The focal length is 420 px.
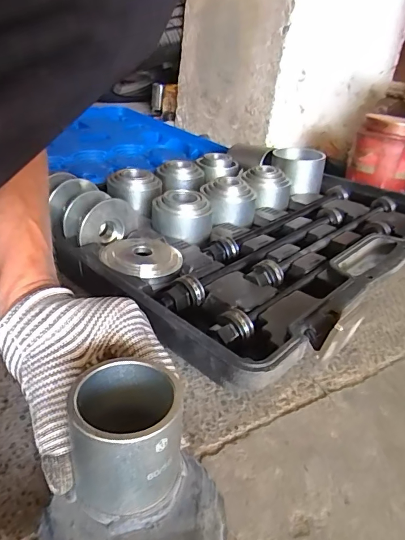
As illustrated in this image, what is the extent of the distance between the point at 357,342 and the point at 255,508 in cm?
21.5

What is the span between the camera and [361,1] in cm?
87.5

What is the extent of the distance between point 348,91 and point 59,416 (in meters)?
0.989

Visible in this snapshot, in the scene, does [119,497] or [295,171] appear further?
[295,171]

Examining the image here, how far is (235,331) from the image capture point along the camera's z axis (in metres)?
0.352

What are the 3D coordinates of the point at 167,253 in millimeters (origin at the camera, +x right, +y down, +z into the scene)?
(-38, -18, 454)

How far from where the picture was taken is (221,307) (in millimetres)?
393

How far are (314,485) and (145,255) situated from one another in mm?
268

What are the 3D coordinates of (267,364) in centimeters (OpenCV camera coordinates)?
(4.7, 6.9, 30.4)

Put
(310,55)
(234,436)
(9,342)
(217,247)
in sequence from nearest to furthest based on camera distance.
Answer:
1. (9,342)
2. (234,436)
3. (217,247)
4. (310,55)

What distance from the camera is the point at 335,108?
0.992 metres

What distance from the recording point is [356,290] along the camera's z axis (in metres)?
0.404

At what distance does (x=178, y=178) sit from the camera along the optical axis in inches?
24.74

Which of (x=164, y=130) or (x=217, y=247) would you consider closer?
(x=217, y=247)

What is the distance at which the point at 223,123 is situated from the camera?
104.9cm

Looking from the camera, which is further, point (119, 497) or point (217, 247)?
point (217, 247)

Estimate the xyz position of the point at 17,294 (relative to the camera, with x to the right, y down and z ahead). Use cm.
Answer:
(-13.0, 1.7, 29.5)

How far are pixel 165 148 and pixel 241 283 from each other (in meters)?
0.569

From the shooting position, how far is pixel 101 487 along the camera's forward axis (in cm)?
21.2

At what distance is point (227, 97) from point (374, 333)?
0.760 meters

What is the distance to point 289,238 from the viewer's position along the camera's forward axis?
0.529m

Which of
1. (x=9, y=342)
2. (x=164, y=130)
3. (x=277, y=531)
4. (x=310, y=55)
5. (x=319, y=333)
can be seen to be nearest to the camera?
(x=277, y=531)

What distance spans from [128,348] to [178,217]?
0.879 ft
